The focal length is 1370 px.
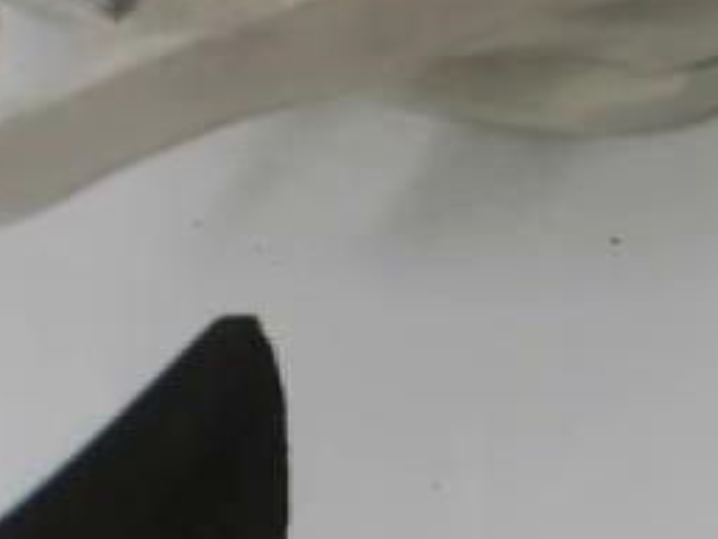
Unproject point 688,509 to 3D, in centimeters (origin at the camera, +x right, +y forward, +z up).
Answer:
(4.5, 18.7, -3.3)

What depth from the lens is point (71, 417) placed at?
0.748ft

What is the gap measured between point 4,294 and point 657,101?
0.369 feet

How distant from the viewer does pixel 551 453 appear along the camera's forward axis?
0.196m

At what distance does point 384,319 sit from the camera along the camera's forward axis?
20.9 cm

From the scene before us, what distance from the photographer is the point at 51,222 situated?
23.5 centimetres

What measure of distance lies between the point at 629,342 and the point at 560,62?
41 mm

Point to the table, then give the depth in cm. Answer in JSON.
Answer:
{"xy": [479, 442], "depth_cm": 20.0}

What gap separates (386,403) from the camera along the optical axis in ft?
0.678

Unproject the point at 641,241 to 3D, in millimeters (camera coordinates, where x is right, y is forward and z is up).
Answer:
(40, 194, 4)

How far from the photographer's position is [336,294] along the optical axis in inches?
8.36

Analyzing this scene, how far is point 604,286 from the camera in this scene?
195mm

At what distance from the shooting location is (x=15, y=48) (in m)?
0.237

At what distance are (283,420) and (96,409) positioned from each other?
4.29 inches

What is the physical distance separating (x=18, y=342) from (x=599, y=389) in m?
0.096
